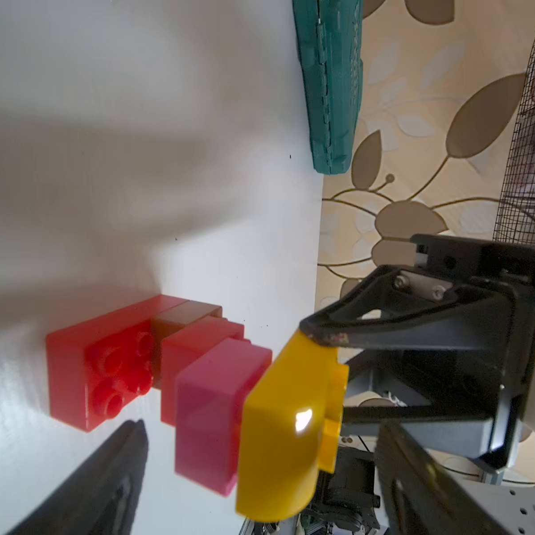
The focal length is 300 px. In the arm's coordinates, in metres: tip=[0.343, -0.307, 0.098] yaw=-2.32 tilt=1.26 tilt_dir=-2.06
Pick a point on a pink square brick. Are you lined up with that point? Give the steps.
Pink square brick: pixel (216, 381)
Going straight down, the gripper lands at: (119, 398)
Offset right in the image ≈ -0.004 m
Offset up in the image ≈ 0.018 m
Image right, in the arm's axes = (cos(yaw), sin(yaw)) = (cos(-2.32), sin(-2.32)) = (-0.681, -0.732)
Image up, in the arm's axes = (-sin(yaw), cos(yaw)) = (0.732, -0.681)
Move = offset right × image right + offset up × image up = -0.004 × (-0.681, -0.732) + 0.018 × (0.732, -0.681) = (0.016, -0.009) m
New position = tip + move = (0.343, -0.307) + (0.016, -0.009) = (0.359, -0.316) m
Length of the move = √(0.016² + (-0.009)²) = 0.018 m
Lined up (within 0.02 m)? 0.018 < 0.02, so yes
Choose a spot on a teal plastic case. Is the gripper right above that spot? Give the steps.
Teal plastic case: pixel (327, 19)
Going straight down, the gripper lands at: (119, 398)
Offset right in the image ≈ 0.275 m
Offset up in the image ≈ 0.234 m
Image right, in the arm's axes = (cos(yaw), sin(yaw)) = (cos(-2.32), sin(-2.32)) = (-0.681, -0.732)
Image up, in the arm's axes = (-sin(yaw), cos(yaw)) = (0.732, -0.681)
Move = offset right × image right + offset up × image up = 0.275 × (-0.681, -0.732) + 0.234 × (0.732, -0.681) = (-0.016, -0.361) m
New position = tip + move = (0.343, -0.307) + (-0.016, -0.361) = (0.327, -0.668) m
Length of the move = √((-0.016)² + (-0.361)²) = 0.361 m
Lined up (within 0.02 m)? 0.361 ≥ 0.02, so no
